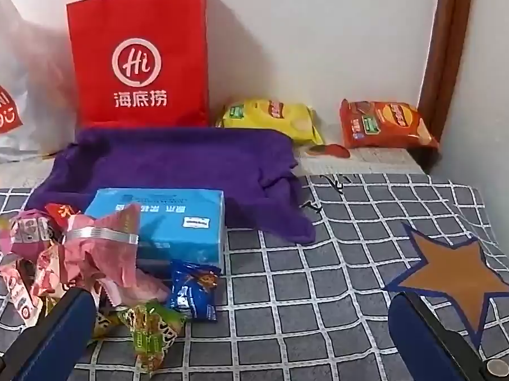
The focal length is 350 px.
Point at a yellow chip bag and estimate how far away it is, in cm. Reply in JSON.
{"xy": [292, 120], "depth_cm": 61.6}
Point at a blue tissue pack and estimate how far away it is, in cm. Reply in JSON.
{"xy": [180, 222], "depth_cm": 34.9}
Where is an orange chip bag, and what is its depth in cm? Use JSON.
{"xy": [367, 123], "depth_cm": 62.0}
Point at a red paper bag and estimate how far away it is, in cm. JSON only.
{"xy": [140, 45], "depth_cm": 50.5}
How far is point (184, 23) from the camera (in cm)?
48.6
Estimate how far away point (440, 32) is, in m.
0.56
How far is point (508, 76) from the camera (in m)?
0.43
